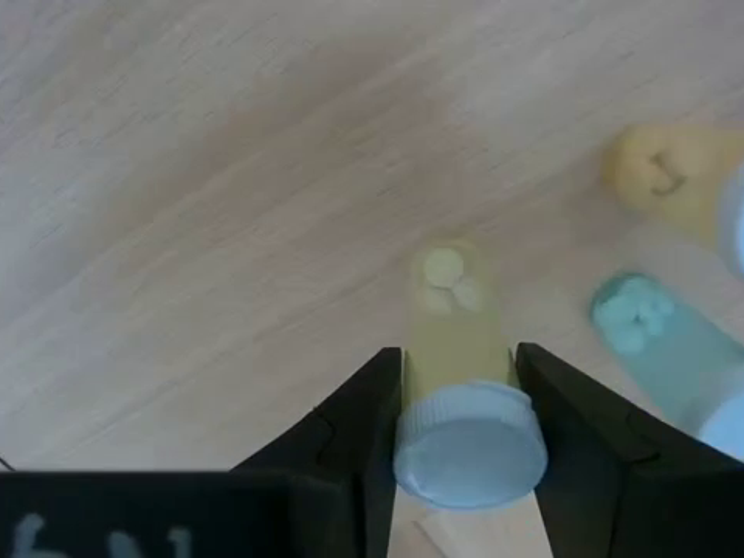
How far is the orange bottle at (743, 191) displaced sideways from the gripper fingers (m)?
Just about 0.042 m right.
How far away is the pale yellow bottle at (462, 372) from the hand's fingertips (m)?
0.021 m in a straight line.
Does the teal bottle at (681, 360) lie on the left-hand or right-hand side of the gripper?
Right!
